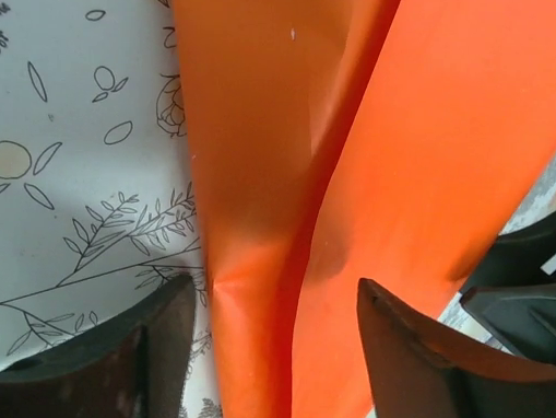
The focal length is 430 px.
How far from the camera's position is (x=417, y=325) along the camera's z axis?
0.315 feet

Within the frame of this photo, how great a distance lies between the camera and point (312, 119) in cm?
13.3

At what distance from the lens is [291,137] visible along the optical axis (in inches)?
5.16

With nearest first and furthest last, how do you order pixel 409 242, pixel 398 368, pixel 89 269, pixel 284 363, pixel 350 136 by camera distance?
pixel 398 368, pixel 89 269, pixel 350 136, pixel 284 363, pixel 409 242

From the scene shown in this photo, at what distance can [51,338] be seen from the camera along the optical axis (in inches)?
4.81

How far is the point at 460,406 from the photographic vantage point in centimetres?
6.2

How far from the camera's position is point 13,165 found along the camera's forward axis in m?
0.095

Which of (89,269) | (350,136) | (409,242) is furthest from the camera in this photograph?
(409,242)

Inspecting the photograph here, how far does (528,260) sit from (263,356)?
0.213m

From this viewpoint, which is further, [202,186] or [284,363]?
[284,363]

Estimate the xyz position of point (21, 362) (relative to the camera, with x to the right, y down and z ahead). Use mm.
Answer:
(-47, 28, 76)

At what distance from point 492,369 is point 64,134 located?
3.95 inches

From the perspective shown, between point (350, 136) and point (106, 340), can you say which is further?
point (350, 136)

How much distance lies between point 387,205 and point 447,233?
0.070 meters

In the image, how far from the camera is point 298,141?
0.133m

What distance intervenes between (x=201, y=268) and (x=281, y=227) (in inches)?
1.28

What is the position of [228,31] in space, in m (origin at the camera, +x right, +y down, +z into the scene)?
(-0.012, -0.043, 0.105)

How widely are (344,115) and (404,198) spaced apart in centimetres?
6.7

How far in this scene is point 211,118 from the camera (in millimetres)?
115

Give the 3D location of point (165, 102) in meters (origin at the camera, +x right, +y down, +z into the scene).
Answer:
(-0.030, -0.028, 0.114)

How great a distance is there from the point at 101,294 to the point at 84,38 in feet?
0.237

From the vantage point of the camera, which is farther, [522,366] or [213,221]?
[213,221]

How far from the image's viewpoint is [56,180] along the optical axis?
103mm
